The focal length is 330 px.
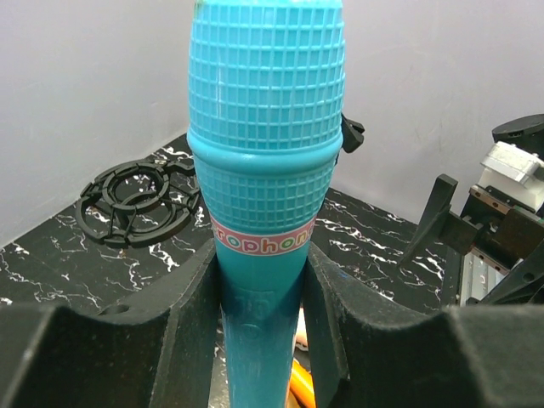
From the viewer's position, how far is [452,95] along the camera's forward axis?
599 mm

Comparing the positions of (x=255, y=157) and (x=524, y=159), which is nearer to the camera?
(x=255, y=157)

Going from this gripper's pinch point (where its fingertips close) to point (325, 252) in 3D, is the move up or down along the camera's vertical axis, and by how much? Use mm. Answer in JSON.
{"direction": "down", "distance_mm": 71}

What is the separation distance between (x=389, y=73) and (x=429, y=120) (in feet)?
0.39

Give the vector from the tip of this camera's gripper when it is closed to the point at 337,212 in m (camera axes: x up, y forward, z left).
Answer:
(0.004, 0.595, -0.161)

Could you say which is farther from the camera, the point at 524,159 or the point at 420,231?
the point at 420,231

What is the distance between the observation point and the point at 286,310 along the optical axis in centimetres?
12.5

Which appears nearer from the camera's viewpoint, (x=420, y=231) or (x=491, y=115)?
(x=420, y=231)

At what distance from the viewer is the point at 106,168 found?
70.9 centimetres

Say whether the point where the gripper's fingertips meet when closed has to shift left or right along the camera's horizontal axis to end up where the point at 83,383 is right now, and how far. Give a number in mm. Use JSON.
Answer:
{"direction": "left", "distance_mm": 20}

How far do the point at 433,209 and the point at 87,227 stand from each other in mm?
357

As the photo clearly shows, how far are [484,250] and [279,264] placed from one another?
38.5 cm

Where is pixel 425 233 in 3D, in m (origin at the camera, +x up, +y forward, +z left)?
(-0.031, 0.391, -0.188)

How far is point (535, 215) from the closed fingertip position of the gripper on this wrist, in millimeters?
332

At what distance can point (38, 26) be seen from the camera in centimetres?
48.0

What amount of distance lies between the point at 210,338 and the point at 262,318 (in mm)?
22

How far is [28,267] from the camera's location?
542 millimetres

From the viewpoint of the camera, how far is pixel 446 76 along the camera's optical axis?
588 mm

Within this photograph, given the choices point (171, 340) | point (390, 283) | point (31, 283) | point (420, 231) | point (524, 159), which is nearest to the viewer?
point (171, 340)

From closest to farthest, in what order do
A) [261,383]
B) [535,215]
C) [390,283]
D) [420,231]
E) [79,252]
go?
[261,383]
[535,215]
[420,231]
[79,252]
[390,283]

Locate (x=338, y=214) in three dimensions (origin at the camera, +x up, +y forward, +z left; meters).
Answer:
(-0.017, 0.743, -0.162)

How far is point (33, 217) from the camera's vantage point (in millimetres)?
596

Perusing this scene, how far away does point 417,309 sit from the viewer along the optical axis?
0.59 metres

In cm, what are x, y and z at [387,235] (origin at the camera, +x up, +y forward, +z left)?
(-6.3, 71.5, -26.1)

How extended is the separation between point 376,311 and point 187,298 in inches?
1.72

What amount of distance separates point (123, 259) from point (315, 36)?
1.917ft

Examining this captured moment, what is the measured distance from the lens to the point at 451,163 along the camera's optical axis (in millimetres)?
663
